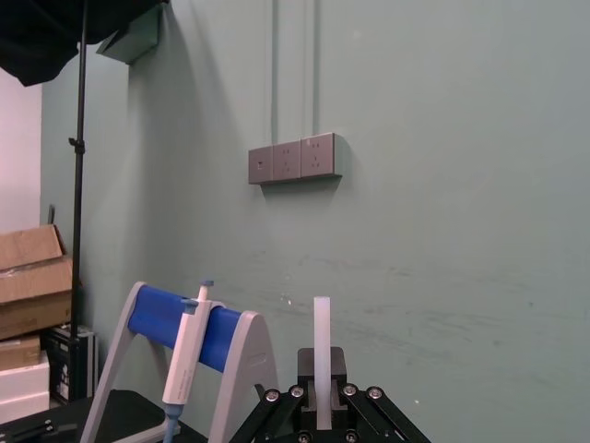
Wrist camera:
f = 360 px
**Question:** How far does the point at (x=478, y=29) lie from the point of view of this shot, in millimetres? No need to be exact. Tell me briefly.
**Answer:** About 606 mm from the camera.

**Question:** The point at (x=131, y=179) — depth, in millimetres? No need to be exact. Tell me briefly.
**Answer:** The depth is 1418 mm.

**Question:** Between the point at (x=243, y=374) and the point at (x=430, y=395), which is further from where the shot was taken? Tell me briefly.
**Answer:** Looks like the point at (x=430, y=395).

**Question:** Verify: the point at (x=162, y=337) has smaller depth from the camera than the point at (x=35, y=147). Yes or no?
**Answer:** Yes.

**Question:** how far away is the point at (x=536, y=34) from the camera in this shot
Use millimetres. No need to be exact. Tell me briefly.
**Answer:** About 553 mm from the camera.

